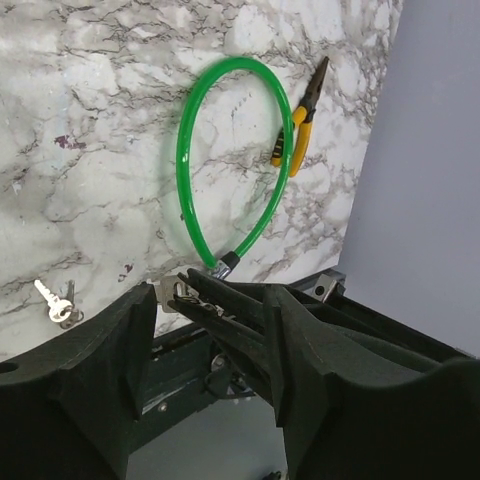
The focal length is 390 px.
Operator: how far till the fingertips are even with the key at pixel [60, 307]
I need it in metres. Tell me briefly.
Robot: Close to 0.090 m.
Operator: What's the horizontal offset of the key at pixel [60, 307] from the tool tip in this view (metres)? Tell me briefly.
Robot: Roughly 0.134 m left for the key at pixel [60, 307].
